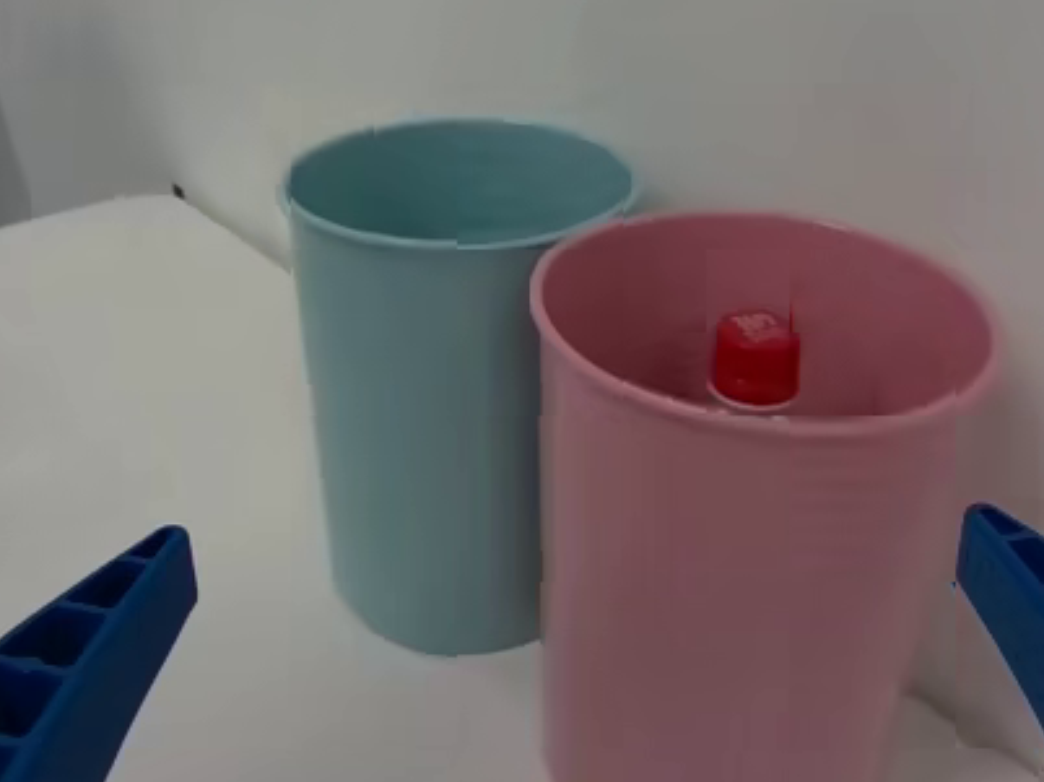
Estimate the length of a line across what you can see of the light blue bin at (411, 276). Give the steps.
Real span ≈ 25.7 cm
Edges: (364, 619), (474, 119)
Span in pixels = √((474 - 364)² + (619 - 119)²) = 512 px
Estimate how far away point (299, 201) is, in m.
0.459
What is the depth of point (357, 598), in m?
0.503
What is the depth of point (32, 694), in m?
0.105
